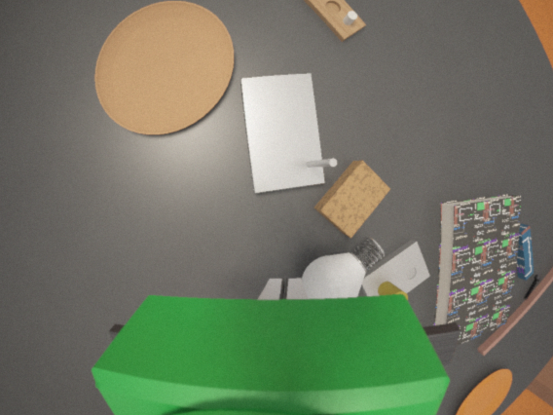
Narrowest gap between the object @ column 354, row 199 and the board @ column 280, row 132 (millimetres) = 12
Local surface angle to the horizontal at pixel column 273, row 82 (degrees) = 0
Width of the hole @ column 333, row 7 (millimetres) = 17
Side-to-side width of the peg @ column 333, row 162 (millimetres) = 6
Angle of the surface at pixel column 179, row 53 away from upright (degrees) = 90
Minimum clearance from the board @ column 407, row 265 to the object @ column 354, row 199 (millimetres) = 53
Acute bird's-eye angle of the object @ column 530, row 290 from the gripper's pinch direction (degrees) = 48
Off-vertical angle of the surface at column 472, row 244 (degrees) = 90
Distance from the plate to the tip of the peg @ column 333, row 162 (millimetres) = 69
